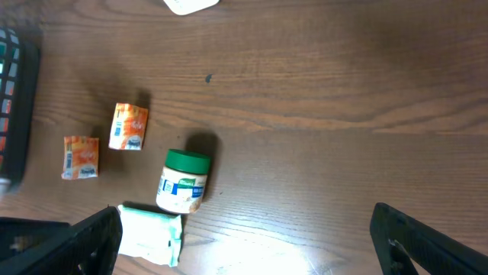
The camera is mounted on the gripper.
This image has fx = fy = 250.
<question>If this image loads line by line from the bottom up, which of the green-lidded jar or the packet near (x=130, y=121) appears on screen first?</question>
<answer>the green-lidded jar</answer>
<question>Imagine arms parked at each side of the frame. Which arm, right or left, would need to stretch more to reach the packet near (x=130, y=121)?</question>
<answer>right</answer>
